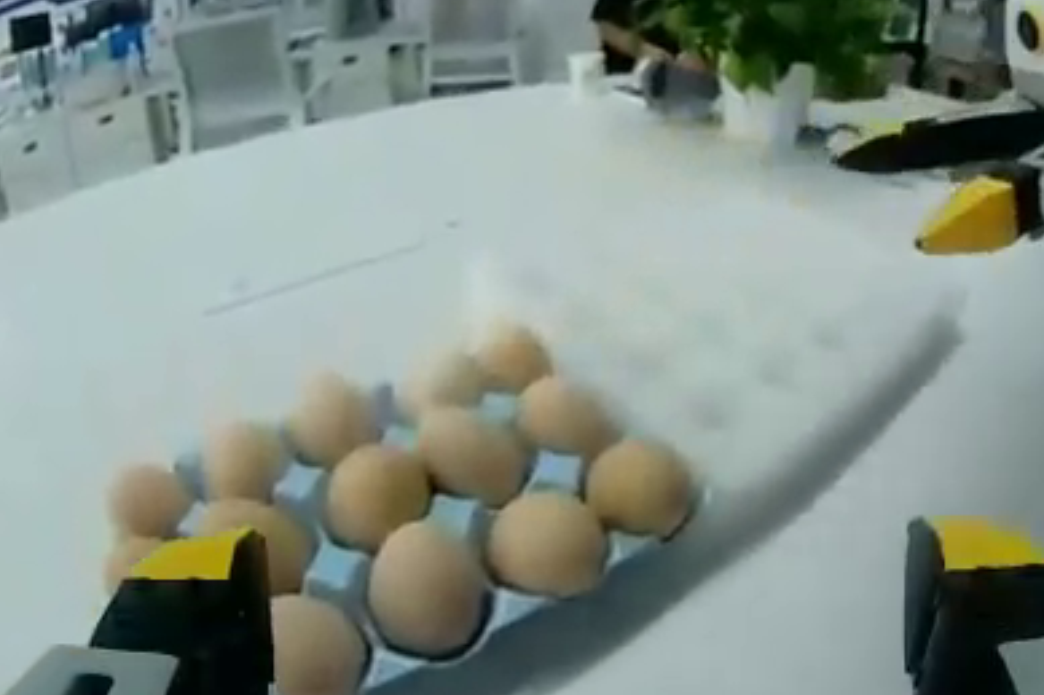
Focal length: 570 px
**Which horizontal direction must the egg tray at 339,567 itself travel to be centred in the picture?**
right

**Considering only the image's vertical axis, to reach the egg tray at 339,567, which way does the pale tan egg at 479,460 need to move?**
down

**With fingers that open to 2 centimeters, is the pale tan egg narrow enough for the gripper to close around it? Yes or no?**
no

